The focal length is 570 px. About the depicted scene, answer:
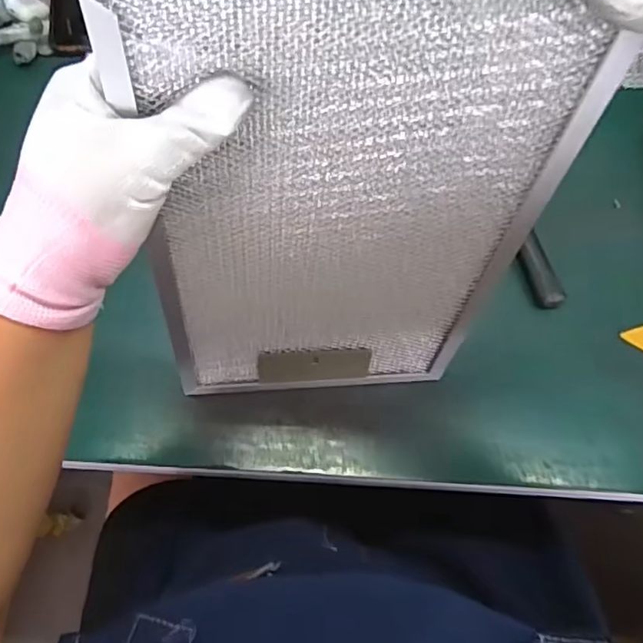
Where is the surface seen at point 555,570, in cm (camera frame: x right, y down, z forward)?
(19.5, 20.9, 55.2)

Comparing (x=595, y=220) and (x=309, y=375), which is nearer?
(x=309, y=375)

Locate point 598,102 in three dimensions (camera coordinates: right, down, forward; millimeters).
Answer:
(111, -92, 246)

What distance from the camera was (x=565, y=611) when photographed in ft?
1.678

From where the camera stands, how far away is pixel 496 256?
342 mm

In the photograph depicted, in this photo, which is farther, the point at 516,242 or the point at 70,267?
the point at 516,242

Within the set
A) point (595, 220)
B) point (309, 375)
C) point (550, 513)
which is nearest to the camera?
point (309, 375)

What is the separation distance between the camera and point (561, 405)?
0.530 meters

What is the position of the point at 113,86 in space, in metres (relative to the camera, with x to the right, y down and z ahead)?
(-0.080, -0.091, 0.202)

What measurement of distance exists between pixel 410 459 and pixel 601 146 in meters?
0.329

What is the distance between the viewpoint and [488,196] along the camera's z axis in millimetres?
301

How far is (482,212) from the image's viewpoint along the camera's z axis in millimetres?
311

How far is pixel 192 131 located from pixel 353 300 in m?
0.196

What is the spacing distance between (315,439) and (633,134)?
36.3 cm

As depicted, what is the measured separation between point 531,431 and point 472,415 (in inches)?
1.96

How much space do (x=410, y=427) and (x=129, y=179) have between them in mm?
443

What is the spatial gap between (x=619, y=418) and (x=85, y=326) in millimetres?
438

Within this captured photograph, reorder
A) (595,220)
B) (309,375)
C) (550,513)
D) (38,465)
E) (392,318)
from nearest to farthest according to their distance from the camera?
1. (38,465)
2. (392,318)
3. (309,375)
4. (595,220)
5. (550,513)

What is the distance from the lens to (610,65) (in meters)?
0.233

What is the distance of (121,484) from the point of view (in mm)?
626

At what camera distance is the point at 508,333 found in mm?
544

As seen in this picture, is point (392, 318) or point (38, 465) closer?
point (38, 465)

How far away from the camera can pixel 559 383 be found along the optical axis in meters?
0.530
